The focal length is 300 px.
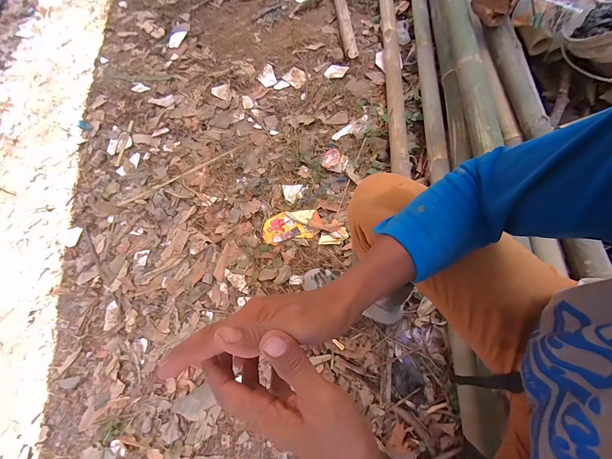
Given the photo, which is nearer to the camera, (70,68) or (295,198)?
(295,198)

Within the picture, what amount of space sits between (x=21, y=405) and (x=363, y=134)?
1.212 metres

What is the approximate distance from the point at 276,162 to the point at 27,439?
0.974 metres

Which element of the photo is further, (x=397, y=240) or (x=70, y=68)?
(x=70, y=68)

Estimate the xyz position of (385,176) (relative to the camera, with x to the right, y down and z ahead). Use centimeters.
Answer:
(11.1, -7.4, 41.4)

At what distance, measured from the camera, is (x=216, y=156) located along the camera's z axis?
3.353 feet

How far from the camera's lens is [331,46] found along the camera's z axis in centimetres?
116.9

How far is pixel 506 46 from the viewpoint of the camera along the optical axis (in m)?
0.833

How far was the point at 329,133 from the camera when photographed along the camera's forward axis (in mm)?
1042

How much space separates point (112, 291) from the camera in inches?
33.63

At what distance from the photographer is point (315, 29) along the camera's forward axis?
1212 millimetres

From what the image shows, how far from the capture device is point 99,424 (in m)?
0.713

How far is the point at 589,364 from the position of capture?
0.264 metres

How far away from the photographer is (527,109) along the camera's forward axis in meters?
0.733

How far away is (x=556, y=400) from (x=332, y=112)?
0.984m

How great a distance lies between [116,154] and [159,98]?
0.900 feet

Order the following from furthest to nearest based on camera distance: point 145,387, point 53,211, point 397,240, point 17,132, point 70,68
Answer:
point 70,68 → point 17,132 → point 53,211 → point 145,387 → point 397,240

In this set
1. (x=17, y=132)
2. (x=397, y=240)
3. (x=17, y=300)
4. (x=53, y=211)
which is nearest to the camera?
(x=397, y=240)

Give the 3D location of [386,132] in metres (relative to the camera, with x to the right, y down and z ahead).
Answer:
(0.270, -0.323, 0.987)

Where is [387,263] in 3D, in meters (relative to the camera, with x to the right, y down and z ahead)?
(0.080, 0.034, 0.292)

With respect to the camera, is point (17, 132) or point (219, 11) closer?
point (17, 132)

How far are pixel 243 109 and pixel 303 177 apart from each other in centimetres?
37.5

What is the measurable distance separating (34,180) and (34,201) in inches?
3.39
